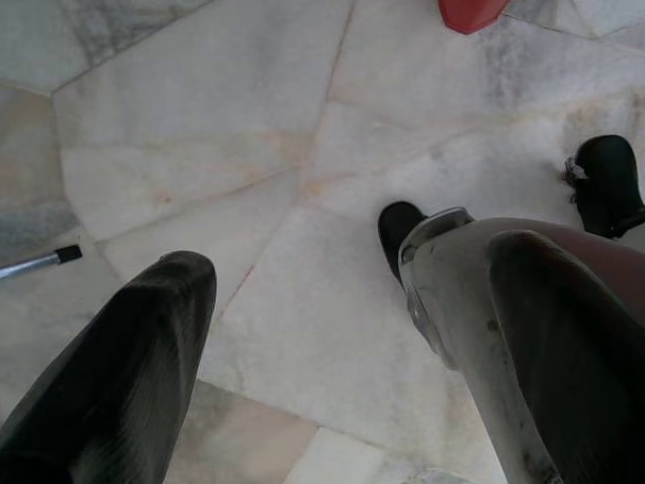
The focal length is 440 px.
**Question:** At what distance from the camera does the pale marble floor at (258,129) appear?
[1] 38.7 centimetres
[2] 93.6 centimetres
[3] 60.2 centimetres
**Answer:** 3

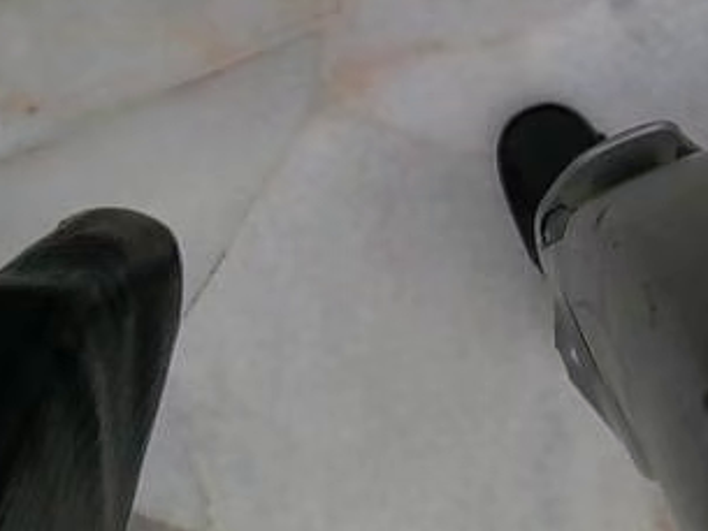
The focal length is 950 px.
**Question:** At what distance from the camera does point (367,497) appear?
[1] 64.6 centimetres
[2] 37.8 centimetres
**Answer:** 1

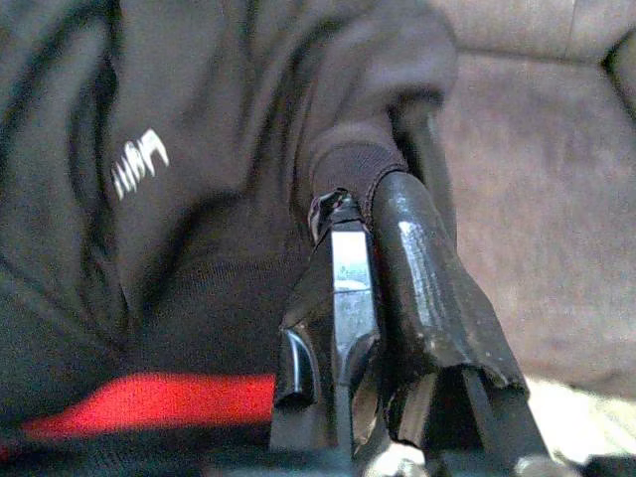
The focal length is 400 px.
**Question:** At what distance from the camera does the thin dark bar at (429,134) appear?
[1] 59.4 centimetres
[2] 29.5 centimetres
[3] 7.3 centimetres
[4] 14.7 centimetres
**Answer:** 4

